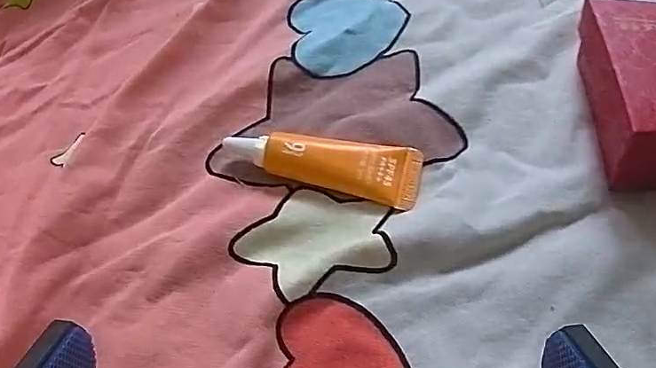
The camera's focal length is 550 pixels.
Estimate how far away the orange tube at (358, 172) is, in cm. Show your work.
Physical size ≈ 6.2 cm
Edge pixels: (249, 159), (419, 180)
Apparent size = √((419 − 249)² + (180 − 159)²) = 171 px
Distance from the camera = focal length × physical size / apparent size = 550 × 6.2 / 171 = 19.9 cm
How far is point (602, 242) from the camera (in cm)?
16.2
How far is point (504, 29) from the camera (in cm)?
22.6
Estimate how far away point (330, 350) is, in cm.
16.6
